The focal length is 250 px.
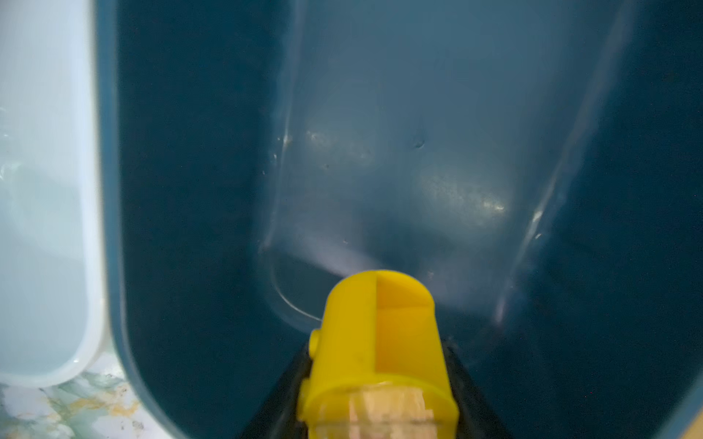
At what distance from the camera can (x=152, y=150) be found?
0.235ft

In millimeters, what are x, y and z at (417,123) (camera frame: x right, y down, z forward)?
(22, -39, 114)

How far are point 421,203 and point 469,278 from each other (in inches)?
1.76

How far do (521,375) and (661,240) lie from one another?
7.4 centimetres

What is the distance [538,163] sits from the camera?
4.39 inches

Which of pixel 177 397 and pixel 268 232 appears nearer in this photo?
pixel 177 397

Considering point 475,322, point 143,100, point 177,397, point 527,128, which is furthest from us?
point 475,322

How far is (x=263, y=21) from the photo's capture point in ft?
0.32

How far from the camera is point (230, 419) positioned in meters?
0.10

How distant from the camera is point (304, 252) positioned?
0.13 m

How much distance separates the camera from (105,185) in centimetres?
6.7

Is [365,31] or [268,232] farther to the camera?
[268,232]

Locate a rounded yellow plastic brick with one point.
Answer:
[380,334]

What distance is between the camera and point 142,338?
0.269ft

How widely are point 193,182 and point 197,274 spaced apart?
0.04 metres

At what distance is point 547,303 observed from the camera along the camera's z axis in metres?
0.11

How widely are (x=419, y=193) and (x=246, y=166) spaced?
0.08m

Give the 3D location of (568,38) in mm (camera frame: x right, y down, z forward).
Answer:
(81, -68, 100)
